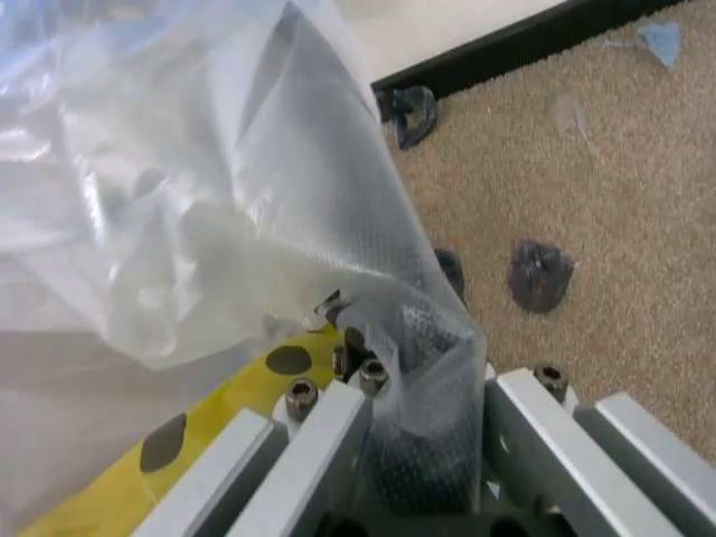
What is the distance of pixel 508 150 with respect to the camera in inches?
17.46

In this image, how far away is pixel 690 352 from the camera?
0.321 metres

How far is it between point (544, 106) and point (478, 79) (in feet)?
0.289

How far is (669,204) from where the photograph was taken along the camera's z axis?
367mm

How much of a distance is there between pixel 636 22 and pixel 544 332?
328 mm

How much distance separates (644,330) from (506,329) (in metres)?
0.122

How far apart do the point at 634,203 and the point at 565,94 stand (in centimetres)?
13.2

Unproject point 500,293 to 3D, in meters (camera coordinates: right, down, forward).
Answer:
(0.157, 0.019, 0.390)

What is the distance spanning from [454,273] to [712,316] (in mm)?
229

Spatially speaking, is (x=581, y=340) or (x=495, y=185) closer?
(x=581, y=340)

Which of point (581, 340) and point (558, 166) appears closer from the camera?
point (581, 340)

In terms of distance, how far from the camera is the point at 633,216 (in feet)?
1.228

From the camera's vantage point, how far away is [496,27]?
465mm

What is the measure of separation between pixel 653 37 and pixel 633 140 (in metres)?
0.115

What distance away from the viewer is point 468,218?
429 millimetres

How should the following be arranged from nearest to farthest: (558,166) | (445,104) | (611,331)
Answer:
(611,331) → (558,166) → (445,104)

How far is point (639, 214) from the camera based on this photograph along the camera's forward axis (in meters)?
0.373

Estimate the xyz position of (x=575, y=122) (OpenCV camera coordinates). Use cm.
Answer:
(26.1, -13.1, 42.5)

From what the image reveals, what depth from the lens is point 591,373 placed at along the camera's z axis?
340 mm

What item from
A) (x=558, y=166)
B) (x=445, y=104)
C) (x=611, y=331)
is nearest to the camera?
(x=611, y=331)

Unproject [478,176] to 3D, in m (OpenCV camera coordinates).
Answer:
(0.151, -0.086, 0.444)

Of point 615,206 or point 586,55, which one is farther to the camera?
point 586,55

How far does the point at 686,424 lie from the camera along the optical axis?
1.003 ft
